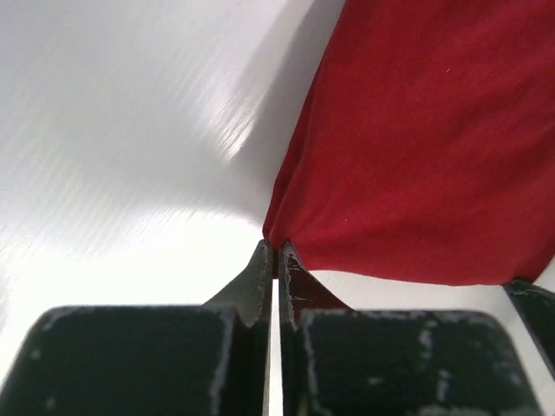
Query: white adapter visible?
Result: No
Query: Where in the image can you see the cloth? Answer 'not visible' if you can't see it.
Result: 416,147
Query: Camera distance of the spot at 115,68?
Result: 0.118 m
Query: what is distance between the spot at 404,182 and the spot at 438,89
Result: 0.047 m
